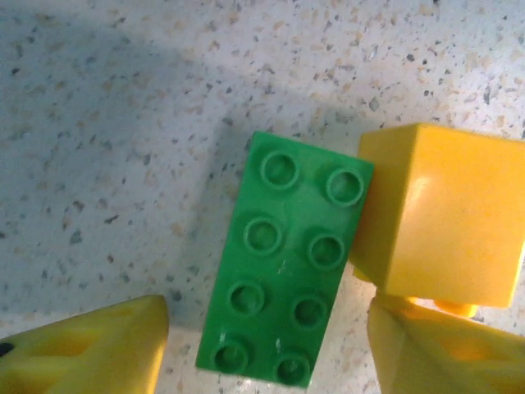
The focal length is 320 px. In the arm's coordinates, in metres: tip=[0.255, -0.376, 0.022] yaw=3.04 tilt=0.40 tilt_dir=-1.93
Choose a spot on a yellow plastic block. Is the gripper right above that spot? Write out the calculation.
Yellow plastic block: pixel (439, 213)
Spot straight below the gripper: (266, 313)
Error right in the image: about 0.037 m
Error up in the image: about 0.032 m
Image right, in the arm's axes = (cos(yaw), sin(yaw)) = (cos(3.04), sin(3.04)) = (-0.995, 0.101)
Image up, in the arm's axes = (-sin(yaw), cos(yaw)) = (-0.101, -0.995)
Move = error right * image right + error up * image up = 0.037 * (-0.995, 0.101) + 0.032 * (-0.101, -0.995) = (-0.040, -0.028) m
New position = tip + move = (0.255, -0.376) + (-0.040, -0.028) = (0.215, -0.404) m
Distance to move = sqrt((-0.040)^2 + (-0.028)^2) = 0.049 m
Lined up (within 0.02 m)? 0.049 >= 0.02, so no
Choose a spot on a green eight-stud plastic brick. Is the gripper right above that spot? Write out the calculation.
Green eight-stud plastic brick: pixel (285, 258)
Spot straight below the gripper: (266, 313)
Error right in the image: about 0.004 m
Error up in the image: about 0.020 m
Image right, in the arm's axes = (cos(yaw), sin(yaw)) = (cos(3.04), sin(3.04)) = (-0.995, 0.101)
Image up, in the arm's axes = (-sin(yaw), cos(yaw)) = (-0.101, -0.995)
Move = error right * image right + error up * image up = 0.004 * (-0.995, 0.101) + 0.020 * (-0.101, -0.995) = (-0.006, -0.019) m
New position = tip + move = (0.255, -0.376) + (-0.006, -0.019) = (0.249, -0.395) m
Distance to move = sqrt((-0.006)^2 + (-0.019)^2) = 0.01992 m
Lined up (within 0.02 m)? 0.01992 < 0.02, so yes
